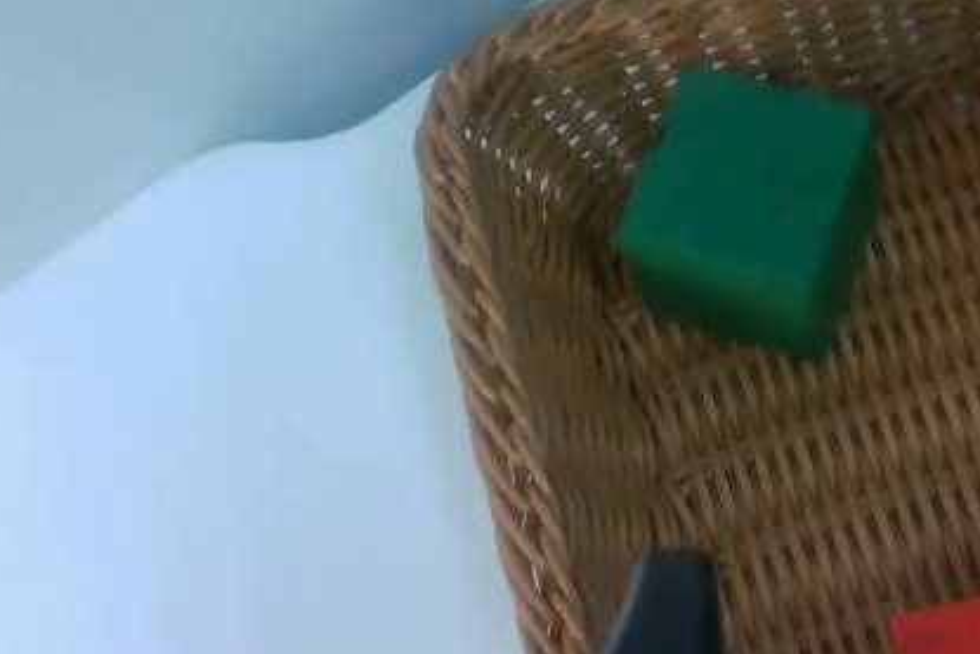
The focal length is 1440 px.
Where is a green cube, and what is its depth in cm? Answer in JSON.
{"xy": [749, 223], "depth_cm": 33.4}
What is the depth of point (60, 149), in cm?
42.6
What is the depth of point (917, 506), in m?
0.349
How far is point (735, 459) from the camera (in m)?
0.364
